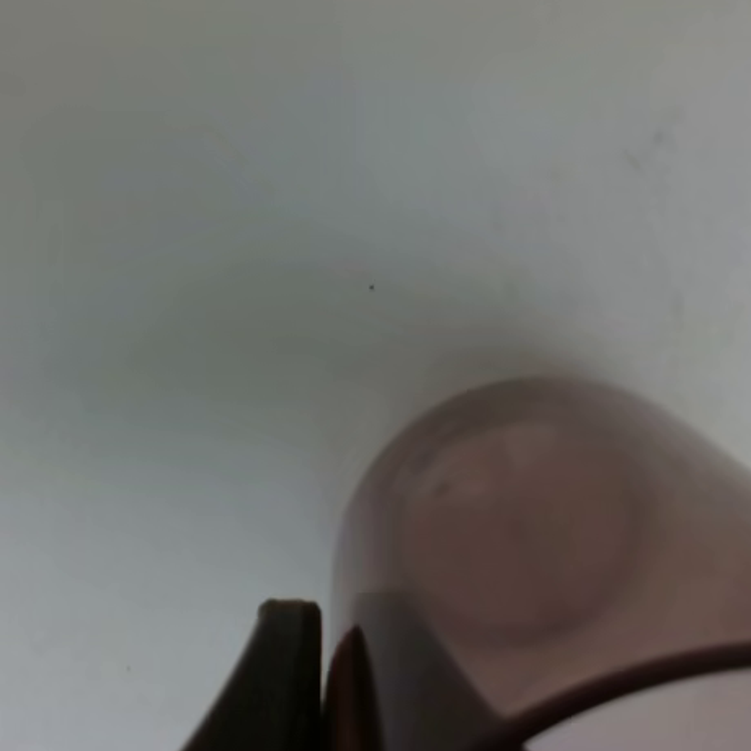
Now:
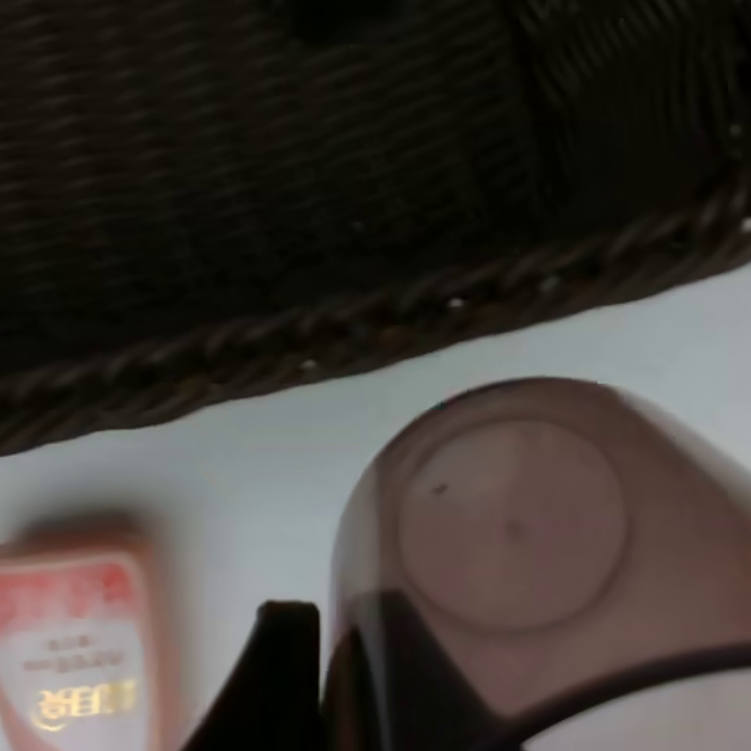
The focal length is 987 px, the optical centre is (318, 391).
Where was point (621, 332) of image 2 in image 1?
[208, 80]
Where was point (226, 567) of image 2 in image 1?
out of view
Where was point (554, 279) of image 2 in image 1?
out of view
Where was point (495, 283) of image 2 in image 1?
out of view
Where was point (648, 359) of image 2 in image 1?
[271, 133]
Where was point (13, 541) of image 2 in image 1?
out of view
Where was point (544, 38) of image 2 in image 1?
out of view
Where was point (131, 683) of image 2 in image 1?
out of view
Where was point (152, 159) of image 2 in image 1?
out of view
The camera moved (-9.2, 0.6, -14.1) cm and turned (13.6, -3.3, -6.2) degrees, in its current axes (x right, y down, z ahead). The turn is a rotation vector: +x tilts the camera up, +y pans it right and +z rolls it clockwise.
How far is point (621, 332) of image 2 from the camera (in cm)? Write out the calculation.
Same point in image 1: (208, 80)
Lens distortion: small
With the camera's turn undone = (208, 80) rotated by (-13.6, 3.3, 6.2) degrees = (289, 318)
Disparity in x = 289 - 621 = -332 px
Pixels from centre = 289 - 318 = -29 px
Depth = (focal length * move right - pixels from centre * move ahead) / disparity = (987 * (-9.2) - (-29) * (-14.1)) / (-332) = (-9080.4 - 408.9) / (-332) = -9489.3 / (-332) = 28.6 cm
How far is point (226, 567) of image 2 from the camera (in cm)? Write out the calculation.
Same point in image 1: out of view, so can't triangulate
Estimated depth: about 29.7 cm
